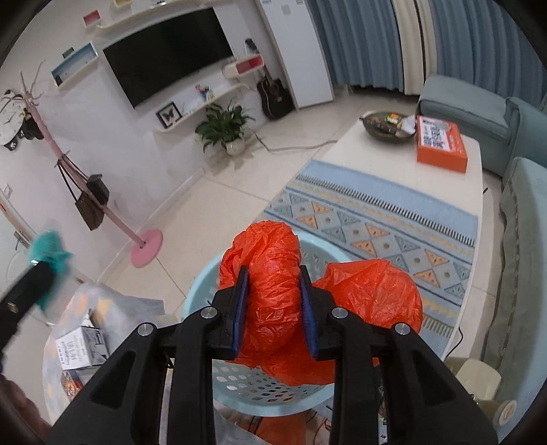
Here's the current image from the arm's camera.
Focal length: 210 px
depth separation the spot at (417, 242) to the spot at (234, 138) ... 49.1 inches.
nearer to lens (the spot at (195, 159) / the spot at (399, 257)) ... The spot at (399, 257).
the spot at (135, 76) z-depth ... 40.5 inches.
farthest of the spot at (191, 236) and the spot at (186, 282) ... The spot at (191, 236).
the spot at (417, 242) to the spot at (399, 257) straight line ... 3.0 inches.
